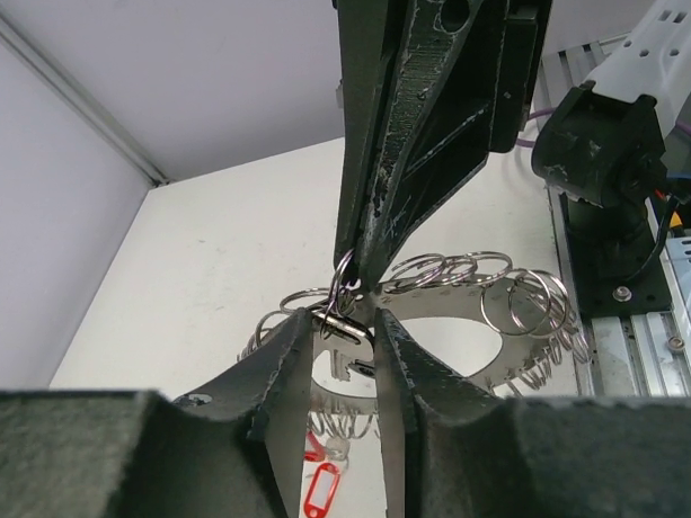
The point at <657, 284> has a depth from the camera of 37.4 centimetres.
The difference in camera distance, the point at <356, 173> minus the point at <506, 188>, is -37.1 centimetres.
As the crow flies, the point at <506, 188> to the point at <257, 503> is 49.5 centimetres.
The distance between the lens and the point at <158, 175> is 89.9 centimetres.
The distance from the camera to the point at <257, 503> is 6.6 centimetres.
